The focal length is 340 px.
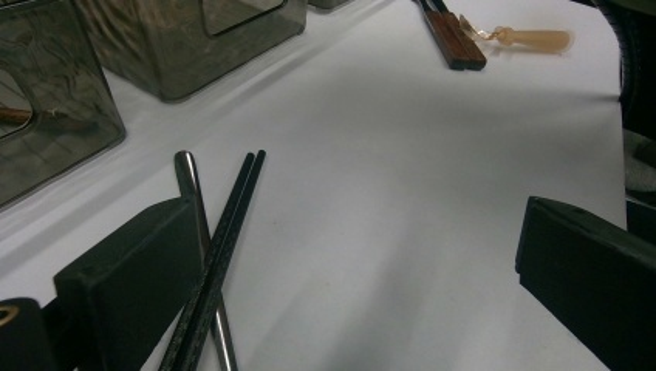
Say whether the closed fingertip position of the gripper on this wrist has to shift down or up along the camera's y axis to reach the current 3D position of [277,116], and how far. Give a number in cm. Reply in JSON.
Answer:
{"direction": "up", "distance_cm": 5.2}

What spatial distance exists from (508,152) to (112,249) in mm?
227

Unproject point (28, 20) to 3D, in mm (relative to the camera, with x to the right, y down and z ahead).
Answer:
(-112, -62, 124)

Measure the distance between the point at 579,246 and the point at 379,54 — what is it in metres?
0.248

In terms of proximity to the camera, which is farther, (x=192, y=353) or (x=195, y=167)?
(x=195, y=167)

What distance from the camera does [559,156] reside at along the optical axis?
22.5 centimetres

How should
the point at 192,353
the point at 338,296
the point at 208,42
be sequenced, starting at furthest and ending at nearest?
the point at 208,42 > the point at 338,296 > the point at 192,353

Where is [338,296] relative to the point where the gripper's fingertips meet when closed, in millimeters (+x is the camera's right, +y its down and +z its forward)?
(-5, 39, 29)

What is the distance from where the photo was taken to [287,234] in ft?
0.523

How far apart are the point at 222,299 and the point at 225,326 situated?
0.011 m

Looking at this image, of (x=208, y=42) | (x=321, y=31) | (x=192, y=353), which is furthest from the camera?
(x=321, y=31)

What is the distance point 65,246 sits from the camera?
141 millimetres

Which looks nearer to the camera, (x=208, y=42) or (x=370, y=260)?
(x=370, y=260)

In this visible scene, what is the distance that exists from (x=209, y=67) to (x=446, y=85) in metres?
0.177

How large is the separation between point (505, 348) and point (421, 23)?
302mm

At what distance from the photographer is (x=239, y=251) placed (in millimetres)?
150

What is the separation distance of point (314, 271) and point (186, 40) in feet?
0.488

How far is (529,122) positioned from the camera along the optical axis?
0.809 ft

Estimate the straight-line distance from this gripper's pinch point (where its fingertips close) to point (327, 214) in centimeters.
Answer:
5.8

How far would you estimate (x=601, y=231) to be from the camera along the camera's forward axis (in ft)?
0.219

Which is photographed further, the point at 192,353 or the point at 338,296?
the point at 338,296

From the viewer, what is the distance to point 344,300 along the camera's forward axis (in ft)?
0.465

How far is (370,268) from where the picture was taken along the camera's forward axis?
6.03 inches

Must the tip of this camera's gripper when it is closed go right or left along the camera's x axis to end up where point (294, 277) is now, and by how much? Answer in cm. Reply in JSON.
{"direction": "left", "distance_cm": 2.4}

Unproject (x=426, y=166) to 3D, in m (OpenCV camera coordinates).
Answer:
(0.059, -0.012, 0.202)

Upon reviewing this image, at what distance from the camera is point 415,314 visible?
0.142 metres

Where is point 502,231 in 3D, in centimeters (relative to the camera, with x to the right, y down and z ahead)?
(9.2, 2.4, 17.7)
